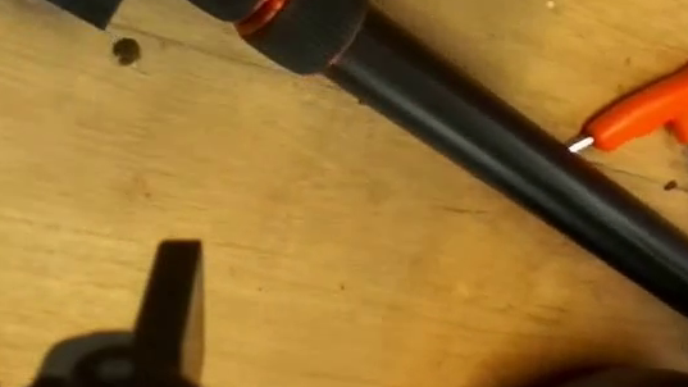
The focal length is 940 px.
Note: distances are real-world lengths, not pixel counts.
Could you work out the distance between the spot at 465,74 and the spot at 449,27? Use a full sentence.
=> The segment joining the spot at 465,74 and the spot at 449,27 has a length of 2.1 cm.
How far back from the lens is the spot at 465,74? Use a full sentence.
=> In this image, the depth of the spot at 465,74 is roughly 35.7 cm.
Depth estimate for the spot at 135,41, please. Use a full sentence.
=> From the viewpoint of this photo, the spot at 135,41 is 31.4 cm away.
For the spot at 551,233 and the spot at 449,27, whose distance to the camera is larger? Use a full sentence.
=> As for the spot at 551,233 and the spot at 449,27, the farther away is the spot at 551,233.
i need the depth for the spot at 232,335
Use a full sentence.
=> The range from the camera to the spot at 232,335 is 38.1 cm.
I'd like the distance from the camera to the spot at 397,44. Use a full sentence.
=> The camera sees the spot at 397,44 at a depth of 30.8 cm.
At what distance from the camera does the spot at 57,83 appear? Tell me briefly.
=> The depth of the spot at 57,83 is 31.3 cm.
